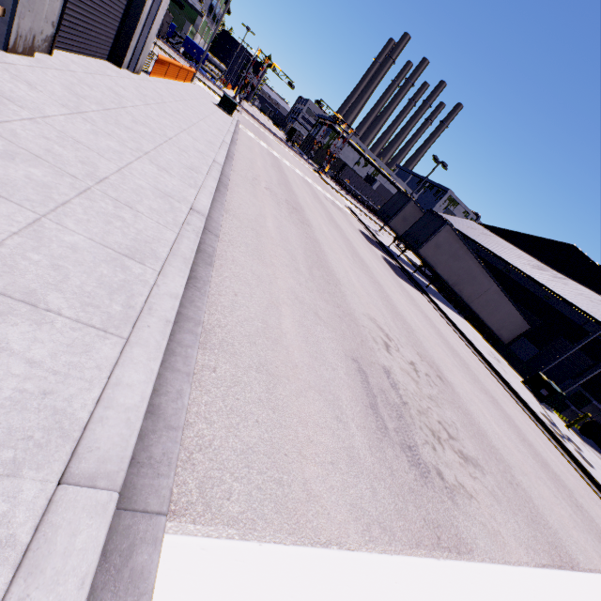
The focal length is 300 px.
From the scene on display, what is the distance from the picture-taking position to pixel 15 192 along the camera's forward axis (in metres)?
3.20

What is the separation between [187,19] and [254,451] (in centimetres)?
8359

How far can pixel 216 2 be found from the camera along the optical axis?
211 feet

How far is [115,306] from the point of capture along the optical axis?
2922mm

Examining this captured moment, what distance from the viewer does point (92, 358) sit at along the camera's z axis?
2.39 m

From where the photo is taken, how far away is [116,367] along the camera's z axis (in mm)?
2438

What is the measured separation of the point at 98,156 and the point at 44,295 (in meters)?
3.61

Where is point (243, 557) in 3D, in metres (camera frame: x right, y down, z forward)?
(-0.43, 1.95, 2.28)

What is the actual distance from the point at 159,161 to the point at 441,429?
839cm

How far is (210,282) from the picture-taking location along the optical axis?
186 inches

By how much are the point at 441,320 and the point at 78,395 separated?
18.1m

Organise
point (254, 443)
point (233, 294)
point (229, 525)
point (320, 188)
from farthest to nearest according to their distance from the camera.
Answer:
point (320, 188), point (233, 294), point (254, 443), point (229, 525)

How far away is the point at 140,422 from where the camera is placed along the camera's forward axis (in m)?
2.24

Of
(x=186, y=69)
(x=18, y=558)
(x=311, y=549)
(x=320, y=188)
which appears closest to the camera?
(x=18, y=558)

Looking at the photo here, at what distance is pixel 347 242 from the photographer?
55.1ft

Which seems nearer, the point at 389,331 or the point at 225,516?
the point at 225,516

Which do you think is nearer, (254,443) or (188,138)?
(254,443)

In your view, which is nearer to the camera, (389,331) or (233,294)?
(233,294)

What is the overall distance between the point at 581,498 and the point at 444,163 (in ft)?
106

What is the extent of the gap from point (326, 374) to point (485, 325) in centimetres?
2655

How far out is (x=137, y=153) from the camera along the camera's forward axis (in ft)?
20.3

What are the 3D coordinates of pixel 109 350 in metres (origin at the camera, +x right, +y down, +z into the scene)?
(-1.61, 0.42, 2.53)

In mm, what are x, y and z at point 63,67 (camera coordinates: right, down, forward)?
(-5748, -5657, 7285)
